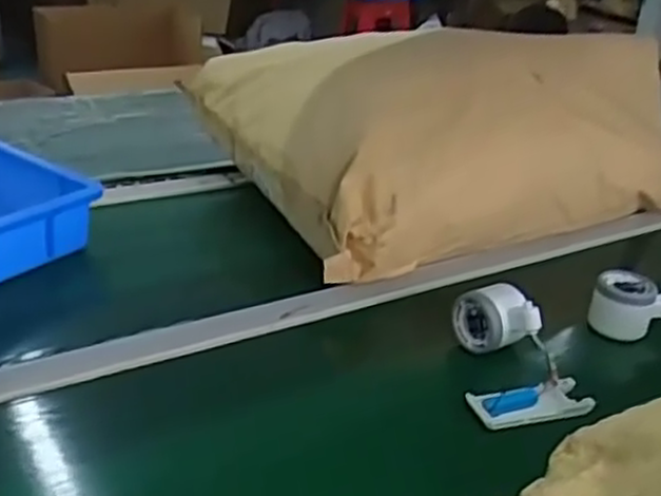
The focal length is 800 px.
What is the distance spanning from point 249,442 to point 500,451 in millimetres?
302

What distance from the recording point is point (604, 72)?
3.287 ft

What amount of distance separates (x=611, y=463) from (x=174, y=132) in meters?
0.923

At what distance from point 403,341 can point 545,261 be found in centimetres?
26.1

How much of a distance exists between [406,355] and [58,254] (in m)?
0.373

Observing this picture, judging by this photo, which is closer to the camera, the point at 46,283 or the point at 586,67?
the point at 46,283

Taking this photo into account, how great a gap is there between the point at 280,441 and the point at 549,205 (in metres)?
0.403

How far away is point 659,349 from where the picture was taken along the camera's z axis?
779 millimetres

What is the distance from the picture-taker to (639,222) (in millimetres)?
1068

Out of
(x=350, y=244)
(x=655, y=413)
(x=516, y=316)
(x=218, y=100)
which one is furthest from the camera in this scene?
(x=218, y=100)

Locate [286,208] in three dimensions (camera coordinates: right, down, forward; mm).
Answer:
(-49, -44, 896)

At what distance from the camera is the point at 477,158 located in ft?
2.797

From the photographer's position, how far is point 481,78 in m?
0.889

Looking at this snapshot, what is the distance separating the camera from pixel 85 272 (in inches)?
35.41

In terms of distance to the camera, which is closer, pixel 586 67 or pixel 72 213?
pixel 72 213

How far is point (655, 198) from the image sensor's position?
102.6cm

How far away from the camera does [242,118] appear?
3.231ft

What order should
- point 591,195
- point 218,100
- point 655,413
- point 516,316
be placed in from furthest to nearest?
point 218,100, point 591,195, point 516,316, point 655,413

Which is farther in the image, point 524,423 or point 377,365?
point 377,365

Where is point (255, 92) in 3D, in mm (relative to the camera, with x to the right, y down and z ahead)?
(-94, -195, 1006)

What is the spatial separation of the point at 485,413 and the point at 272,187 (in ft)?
1.265

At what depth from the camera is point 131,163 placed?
3.651ft

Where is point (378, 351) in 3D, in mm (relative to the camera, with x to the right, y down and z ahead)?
(50, 107, 823)
